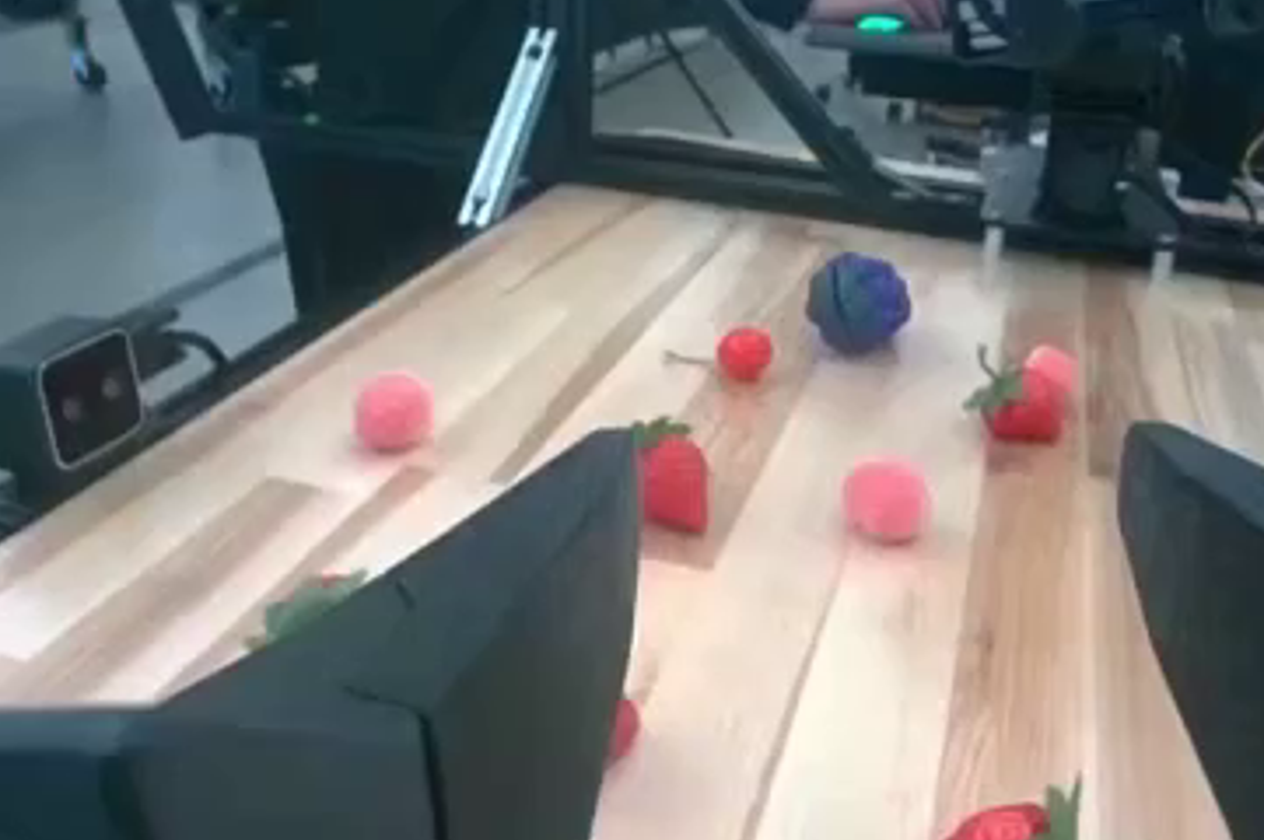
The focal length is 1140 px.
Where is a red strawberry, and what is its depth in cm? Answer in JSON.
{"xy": [674, 463], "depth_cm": 41.9}
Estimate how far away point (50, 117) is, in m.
3.77
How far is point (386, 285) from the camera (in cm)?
61.4
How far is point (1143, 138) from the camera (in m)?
0.75
